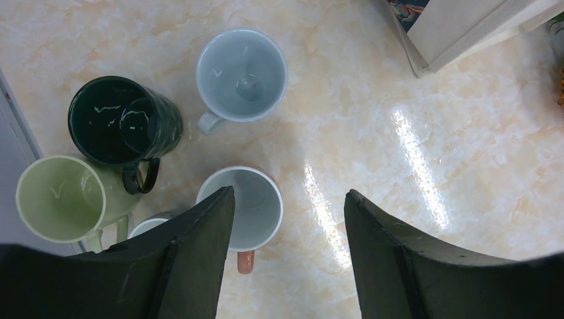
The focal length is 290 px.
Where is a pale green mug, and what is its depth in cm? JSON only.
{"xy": [73, 199], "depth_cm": 33.7}
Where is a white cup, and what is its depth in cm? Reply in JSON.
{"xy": [241, 68], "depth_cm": 32.0}
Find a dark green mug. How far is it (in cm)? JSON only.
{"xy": [124, 119], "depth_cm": 35.1}
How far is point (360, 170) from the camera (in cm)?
36.9
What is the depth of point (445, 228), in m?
0.376
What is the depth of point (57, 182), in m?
0.308
